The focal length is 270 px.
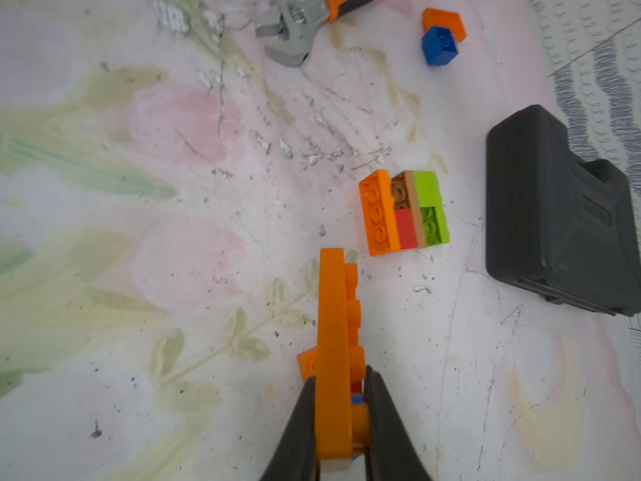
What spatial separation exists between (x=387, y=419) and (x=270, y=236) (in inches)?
6.06

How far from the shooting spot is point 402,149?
0.273 metres

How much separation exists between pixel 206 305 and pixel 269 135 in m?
0.127

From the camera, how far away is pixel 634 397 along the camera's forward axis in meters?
0.383

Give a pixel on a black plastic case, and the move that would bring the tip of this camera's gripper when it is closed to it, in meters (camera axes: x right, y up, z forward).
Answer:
(561, 217), offset (0.239, 0.071, 0.162)

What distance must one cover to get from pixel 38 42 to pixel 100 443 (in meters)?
0.216

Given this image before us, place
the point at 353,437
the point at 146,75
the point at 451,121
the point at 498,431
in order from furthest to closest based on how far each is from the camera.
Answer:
the point at 451,121, the point at 498,431, the point at 146,75, the point at 353,437

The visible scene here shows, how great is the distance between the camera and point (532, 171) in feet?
0.868

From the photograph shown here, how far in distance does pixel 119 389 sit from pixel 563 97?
69.0 centimetres

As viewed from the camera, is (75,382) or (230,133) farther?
(230,133)

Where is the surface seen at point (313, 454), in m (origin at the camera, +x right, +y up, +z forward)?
(-0.001, -0.045, 0.062)

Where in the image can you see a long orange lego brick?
[335, 325]

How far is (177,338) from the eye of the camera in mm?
172

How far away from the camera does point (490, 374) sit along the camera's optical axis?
0.272 m

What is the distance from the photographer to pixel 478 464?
24.7cm

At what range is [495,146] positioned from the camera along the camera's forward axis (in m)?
0.316

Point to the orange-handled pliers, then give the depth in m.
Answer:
[291, 29], 0.226 m

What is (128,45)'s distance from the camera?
18.8cm

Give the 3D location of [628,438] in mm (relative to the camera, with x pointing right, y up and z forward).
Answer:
(437, -261, 357)

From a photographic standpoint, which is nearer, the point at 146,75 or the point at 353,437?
the point at 353,437
